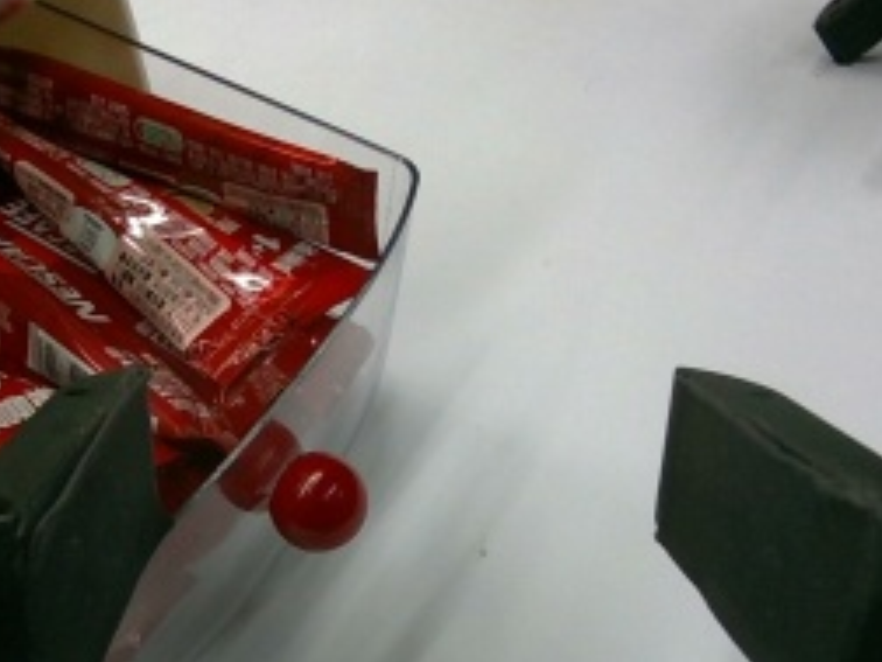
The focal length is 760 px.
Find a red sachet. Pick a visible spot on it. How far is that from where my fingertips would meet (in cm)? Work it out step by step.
Where the fingertips would meet: at (414, 411), depth ≈ 11.4 cm
Red sachet: at (302, 190), depth ≈ 15.5 cm
Forward = object depth - fingertip depth = 15.5 - 11.4 = 4.1 cm
Right of the fingertips ≈ -1.9 cm
Down from the fingertips ≈ -4.2 cm
Straight-line distance = √(forward² + right² + down²) = √(4.1² + (-1.9)² + (-4.2)²) = 6.2 cm
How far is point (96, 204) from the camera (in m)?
0.152
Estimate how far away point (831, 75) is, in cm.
29.6
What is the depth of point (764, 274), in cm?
22.2
